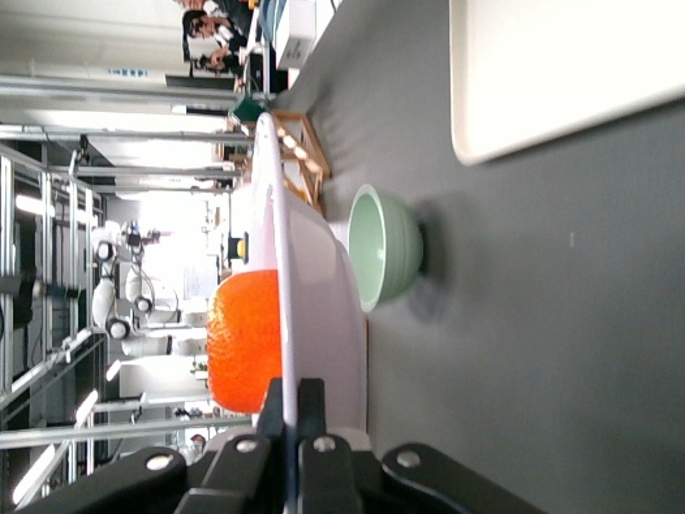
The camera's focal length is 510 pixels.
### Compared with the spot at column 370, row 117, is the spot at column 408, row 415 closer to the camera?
yes

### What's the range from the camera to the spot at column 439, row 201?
20.1 inches

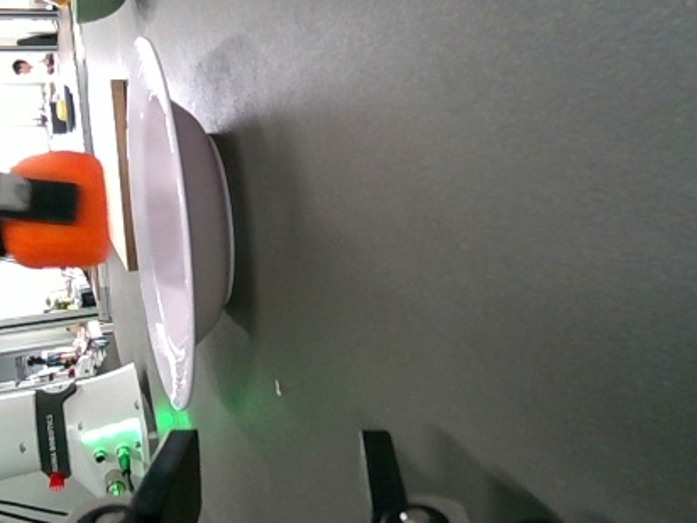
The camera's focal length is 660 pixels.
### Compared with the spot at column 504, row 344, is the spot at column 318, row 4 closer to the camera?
no

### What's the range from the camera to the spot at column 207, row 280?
12.5 inches

